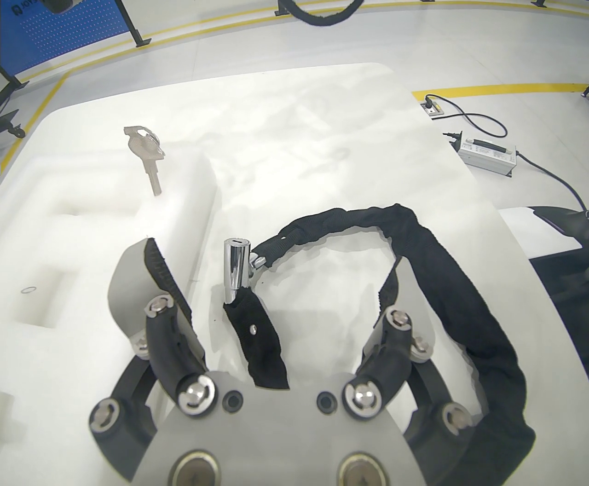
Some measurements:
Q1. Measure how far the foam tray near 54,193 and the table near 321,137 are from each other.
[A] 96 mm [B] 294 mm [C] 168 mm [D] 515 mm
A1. [B] 294 mm

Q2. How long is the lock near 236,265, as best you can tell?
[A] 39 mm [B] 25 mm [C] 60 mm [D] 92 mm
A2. [A] 39 mm

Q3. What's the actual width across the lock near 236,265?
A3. 19 mm

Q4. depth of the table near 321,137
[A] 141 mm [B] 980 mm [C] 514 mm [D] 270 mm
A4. [D] 270 mm

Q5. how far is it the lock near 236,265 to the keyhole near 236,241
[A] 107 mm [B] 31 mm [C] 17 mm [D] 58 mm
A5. [C] 17 mm

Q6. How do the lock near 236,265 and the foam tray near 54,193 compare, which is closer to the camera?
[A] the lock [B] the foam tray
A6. [A] the lock

